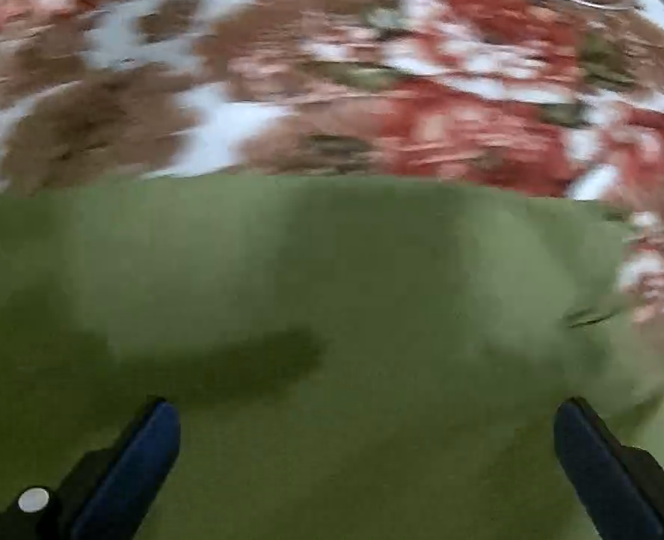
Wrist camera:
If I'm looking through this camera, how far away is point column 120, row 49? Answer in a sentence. The distance from the camera to point column 120, row 49 is 15.8 inches.
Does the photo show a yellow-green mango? No.
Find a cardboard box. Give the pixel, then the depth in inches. No cardboard box in view, so I can't say.
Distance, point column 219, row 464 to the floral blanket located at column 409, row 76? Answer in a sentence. The vector from point column 219, row 464 to the floral blanket located at column 409, row 76 has a length of 11.9 inches.
